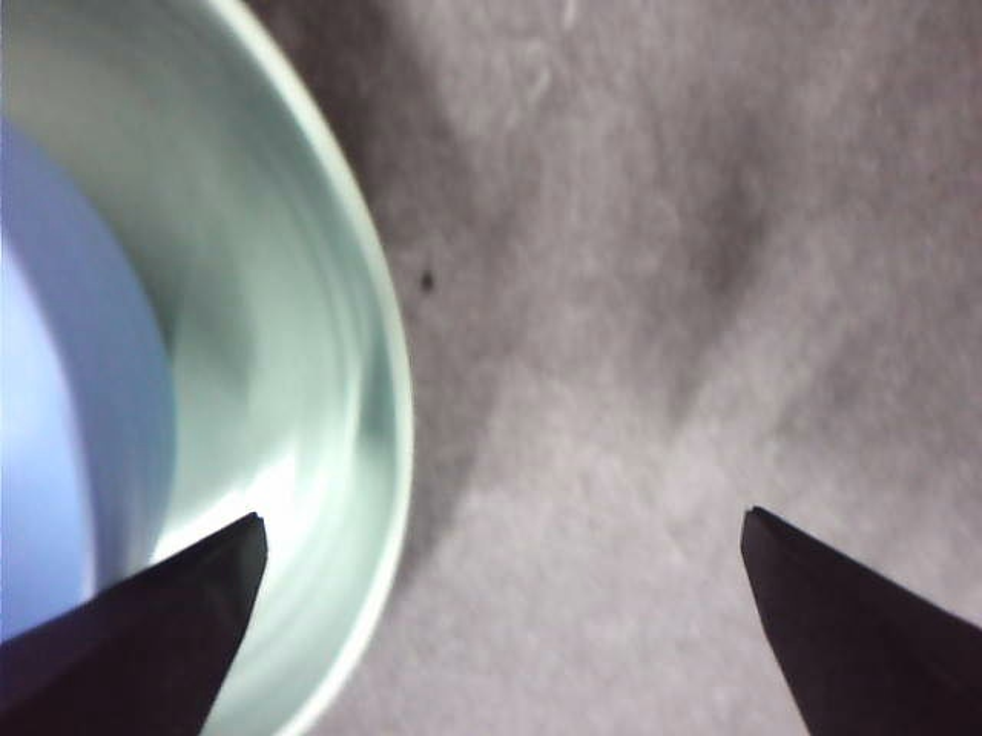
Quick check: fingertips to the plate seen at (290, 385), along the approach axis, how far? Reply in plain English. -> 4 cm forward.
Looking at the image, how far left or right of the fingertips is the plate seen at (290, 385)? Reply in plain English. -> 5 cm to the left, more or less.
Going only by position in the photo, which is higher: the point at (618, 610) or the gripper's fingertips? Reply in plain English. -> The gripper's fingertips are higher in the photo.
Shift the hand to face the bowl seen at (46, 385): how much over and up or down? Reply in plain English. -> Slide 6 cm to the left and 4 cm up.
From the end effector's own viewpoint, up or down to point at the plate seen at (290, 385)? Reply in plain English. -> Up, in the camera frame.
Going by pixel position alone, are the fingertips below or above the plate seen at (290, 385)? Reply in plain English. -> In the 2D image, the fingertips are below the plate seen at (290, 385).
